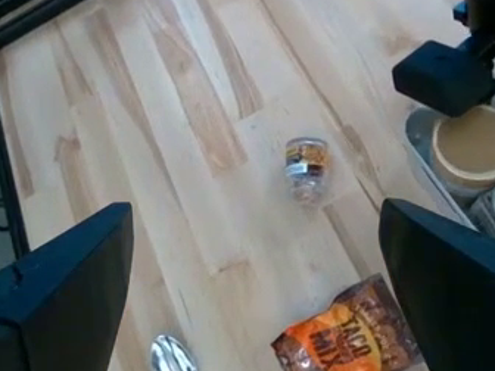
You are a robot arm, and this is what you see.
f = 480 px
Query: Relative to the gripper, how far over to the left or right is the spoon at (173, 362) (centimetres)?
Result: I'd say 5.6 centimetres to the left.
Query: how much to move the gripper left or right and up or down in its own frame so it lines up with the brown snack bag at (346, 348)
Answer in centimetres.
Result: Move the gripper 9.8 centimetres to the right and 25.4 centimetres down.
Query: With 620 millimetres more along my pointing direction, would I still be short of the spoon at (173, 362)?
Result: no
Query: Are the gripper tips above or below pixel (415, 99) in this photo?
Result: In the photo, the gripper tips are below pixel (415, 99).
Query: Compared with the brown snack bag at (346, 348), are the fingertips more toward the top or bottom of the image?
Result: The fingertips are nearer the top of the image than the brown snack bag at (346, 348).
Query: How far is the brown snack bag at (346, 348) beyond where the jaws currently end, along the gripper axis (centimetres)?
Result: Close to 22.9 centimetres.
